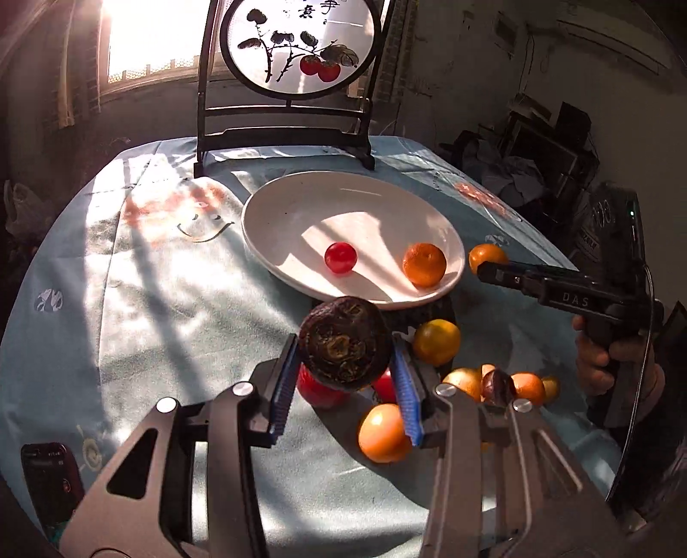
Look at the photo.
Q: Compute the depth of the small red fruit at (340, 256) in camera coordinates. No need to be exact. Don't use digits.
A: Twenty-five centimetres
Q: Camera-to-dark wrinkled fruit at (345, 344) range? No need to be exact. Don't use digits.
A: Eleven centimetres
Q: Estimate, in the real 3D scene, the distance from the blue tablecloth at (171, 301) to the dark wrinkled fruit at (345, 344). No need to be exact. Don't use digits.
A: Eighteen centimetres
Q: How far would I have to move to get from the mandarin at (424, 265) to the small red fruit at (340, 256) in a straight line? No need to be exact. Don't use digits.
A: Eight centimetres
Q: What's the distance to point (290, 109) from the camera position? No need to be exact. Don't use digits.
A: Forty-four centimetres
